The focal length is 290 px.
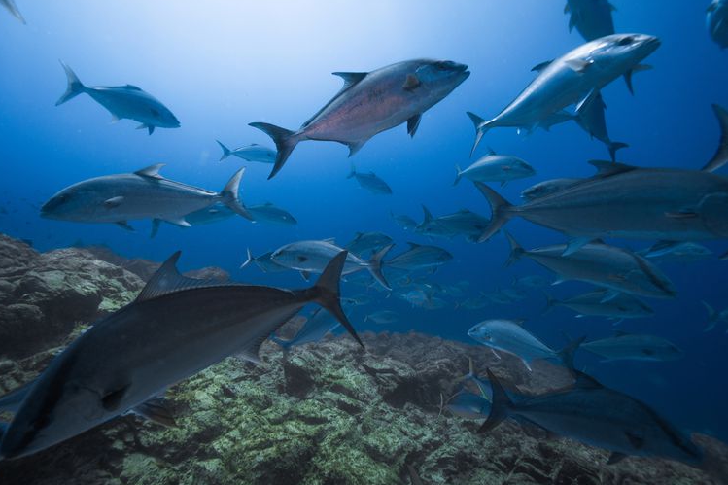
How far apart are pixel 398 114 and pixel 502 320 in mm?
4160

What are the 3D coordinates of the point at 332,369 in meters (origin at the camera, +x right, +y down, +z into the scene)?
(-0.50, 2.05, 4.70)

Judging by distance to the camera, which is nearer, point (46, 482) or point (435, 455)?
point (46, 482)

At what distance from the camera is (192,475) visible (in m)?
2.40

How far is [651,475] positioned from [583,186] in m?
4.45

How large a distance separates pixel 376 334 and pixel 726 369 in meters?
49.4

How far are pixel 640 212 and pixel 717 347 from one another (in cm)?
5398

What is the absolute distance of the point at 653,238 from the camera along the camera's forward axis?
280 centimetres

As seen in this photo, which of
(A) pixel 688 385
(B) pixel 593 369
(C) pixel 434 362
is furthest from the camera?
(A) pixel 688 385

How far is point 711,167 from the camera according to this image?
2599 millimetres

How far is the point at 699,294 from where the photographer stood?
1675 inches

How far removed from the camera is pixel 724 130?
8.74ft

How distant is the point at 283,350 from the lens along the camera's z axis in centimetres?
477

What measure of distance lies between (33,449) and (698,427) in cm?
3823

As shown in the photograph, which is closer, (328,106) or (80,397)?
(80,397)

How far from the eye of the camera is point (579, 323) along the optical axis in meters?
41.9

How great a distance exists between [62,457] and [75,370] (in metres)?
2.05

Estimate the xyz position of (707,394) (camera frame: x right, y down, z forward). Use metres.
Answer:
(37.74, 16.71, 32.64)

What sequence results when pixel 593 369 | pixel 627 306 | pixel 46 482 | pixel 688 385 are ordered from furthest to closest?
pixel 688 385 > pixel 593 369 > pixel 627 306 > pixel 46 482

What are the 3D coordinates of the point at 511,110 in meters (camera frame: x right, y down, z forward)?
(1.69, -1.51, 3.38)

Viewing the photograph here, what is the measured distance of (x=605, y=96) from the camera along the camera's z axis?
3441cm

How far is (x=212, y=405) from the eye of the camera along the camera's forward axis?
3098 mm

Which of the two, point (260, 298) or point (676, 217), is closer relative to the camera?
point (260, 298)
